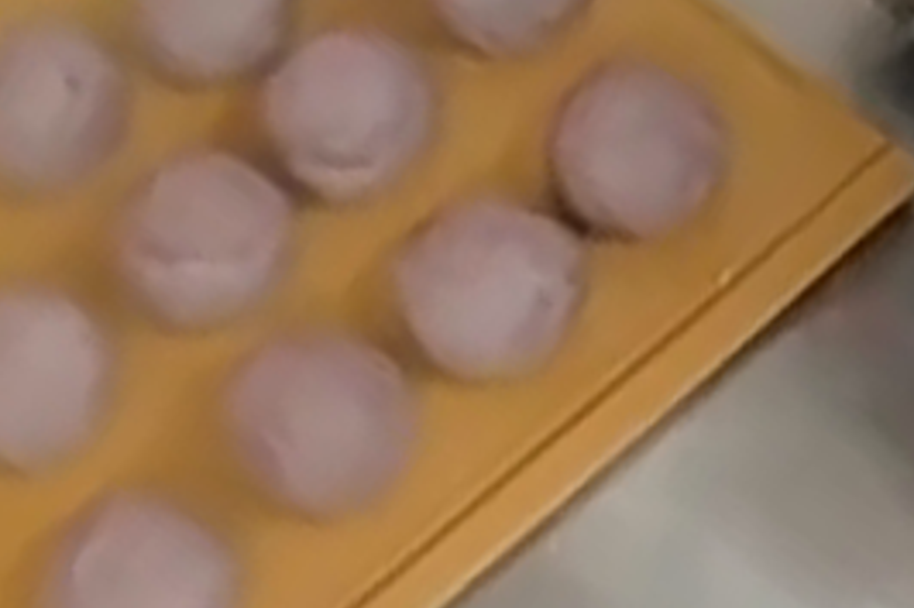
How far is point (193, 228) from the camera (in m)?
0.693
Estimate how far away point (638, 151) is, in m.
0.692
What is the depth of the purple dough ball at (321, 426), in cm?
67.4
